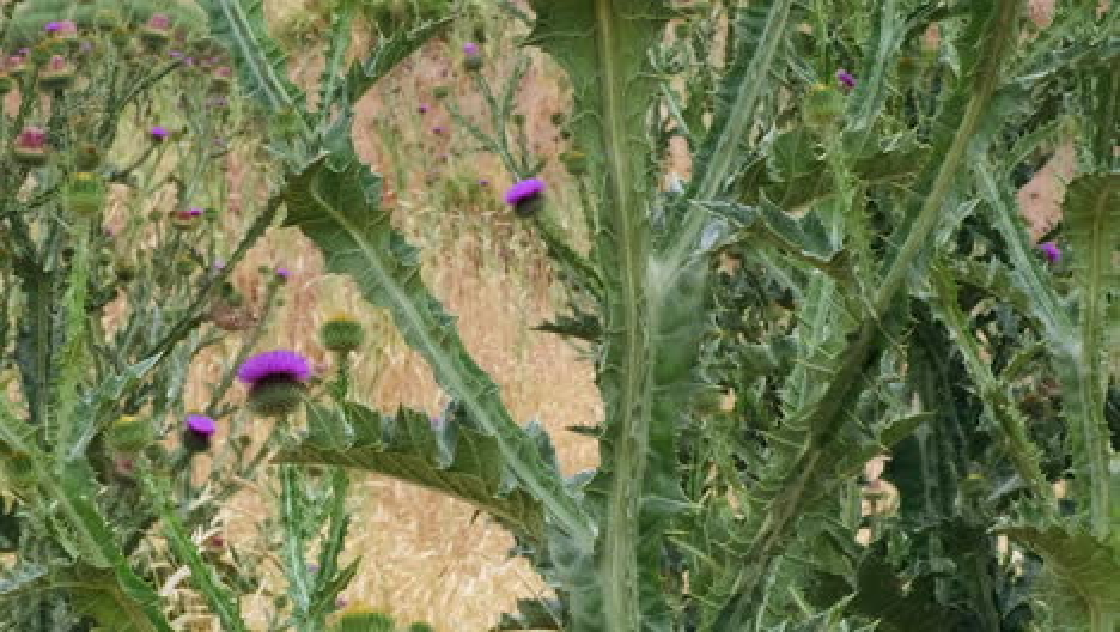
**Question:** Determine whether point x=628, y=341 or point x=994, y=503 is closer to the camera. Reply in plain English.
**Answer:** When point x=628, y=341 and point x=994, y=503 are compared by distance to the camera, the closer is point x=628, y=341.

**Question:** What's the camera's distance to the purple thistle flower at x=274, y=367? Reply in plain English.
**Answer:** The purple thistle flower at x=274, y=367 lies at roughly 1.76 m from the camera.

**Question:** camera to point x=999, y=501 distance pls
Reply in plain English.
**Answer:** From the look of it, point x=999, y=501 is 1.92 m from the camera.

**Question:** distance from camera to point x=685, y=298? Reply in plain English.
**Answer:** The z-distance from the camera to point x=685, y=298 is 1.27 m.

**Question:** How far apart are the purple thistle flower at x=274, y=367 and point x=999, y=501 in real space, point to point? Reply in plain English.
**Answer:** The estimated distance from point x=999, y=501 to the purple thistle flower at x=274, y=367 is 0.51 m.

